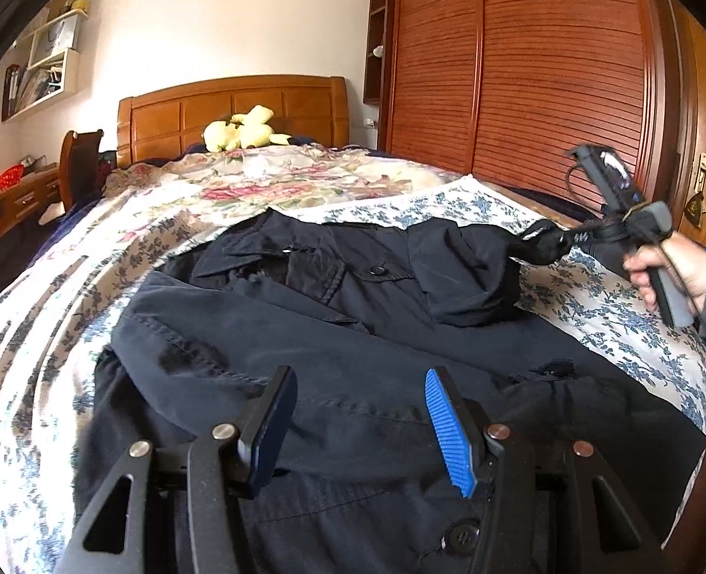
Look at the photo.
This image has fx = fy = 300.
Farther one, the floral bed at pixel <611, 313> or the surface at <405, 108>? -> The surface at <405, 108>.
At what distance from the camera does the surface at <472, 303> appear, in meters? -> 0.267 meters.
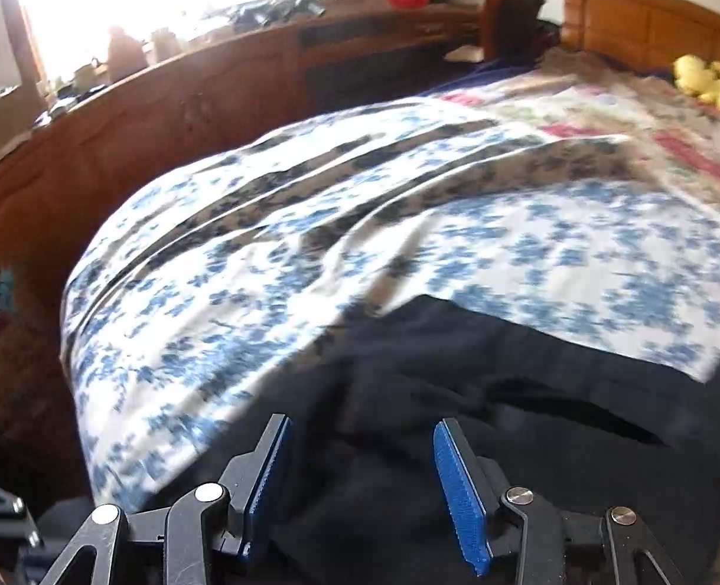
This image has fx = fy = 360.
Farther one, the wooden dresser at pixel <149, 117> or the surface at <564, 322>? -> The wooden dresser at pixel <149, 117>.
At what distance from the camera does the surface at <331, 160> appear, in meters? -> 0.524 meters.
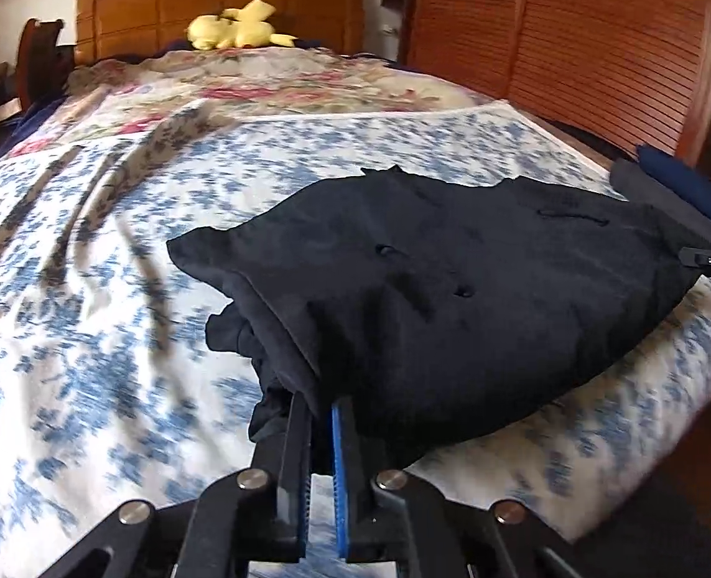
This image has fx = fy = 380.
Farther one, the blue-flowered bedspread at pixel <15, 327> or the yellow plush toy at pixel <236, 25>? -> The yellow plush toy.
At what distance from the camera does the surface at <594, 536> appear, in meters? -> 0.169 meters.
